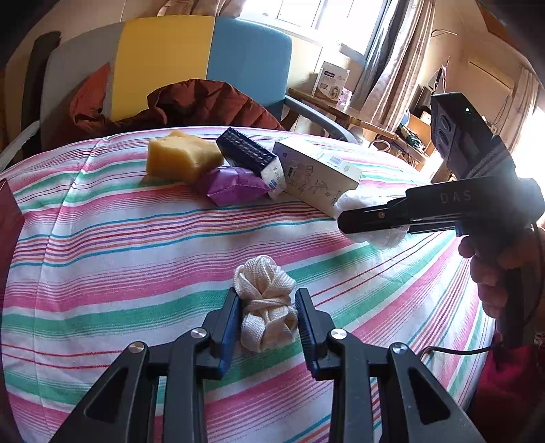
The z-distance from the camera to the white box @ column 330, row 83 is 885 millimeters.
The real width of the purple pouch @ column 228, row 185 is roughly 31 millimeters.
